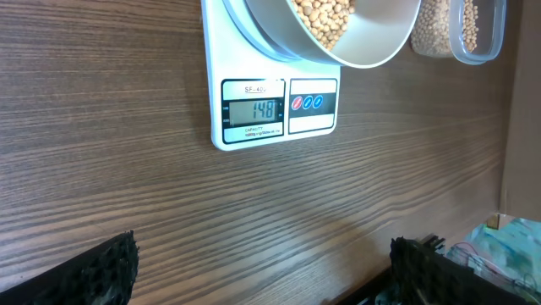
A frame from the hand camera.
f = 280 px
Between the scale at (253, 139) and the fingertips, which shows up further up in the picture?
The scale at (253, 139)
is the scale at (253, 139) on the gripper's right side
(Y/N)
N
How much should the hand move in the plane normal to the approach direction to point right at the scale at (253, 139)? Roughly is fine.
Left 2 cm / down 3 cm
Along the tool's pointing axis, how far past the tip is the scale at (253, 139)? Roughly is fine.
Roughly 16 cm
